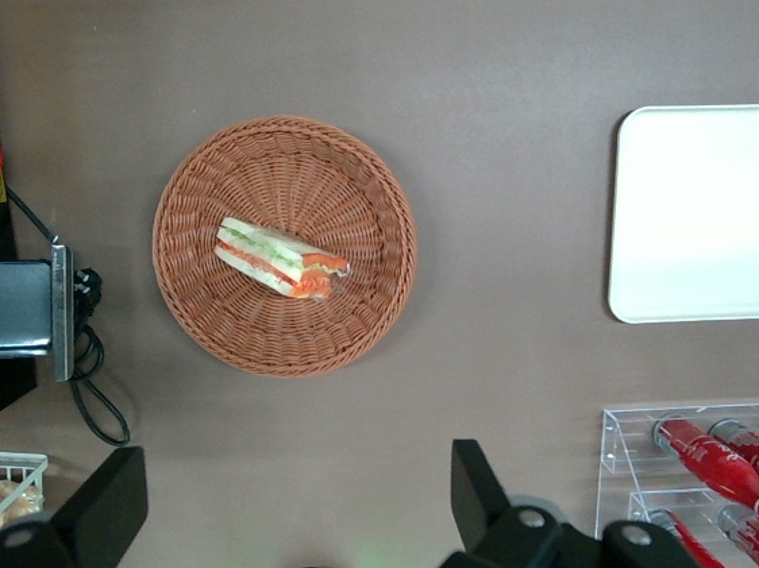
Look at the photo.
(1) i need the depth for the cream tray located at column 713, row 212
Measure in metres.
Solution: about 0.646m
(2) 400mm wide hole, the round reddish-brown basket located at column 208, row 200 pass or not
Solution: yes
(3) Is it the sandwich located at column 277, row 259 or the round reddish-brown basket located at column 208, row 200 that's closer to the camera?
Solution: the sandwich
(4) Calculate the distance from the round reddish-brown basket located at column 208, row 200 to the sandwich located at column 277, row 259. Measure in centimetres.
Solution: about 14.5cm
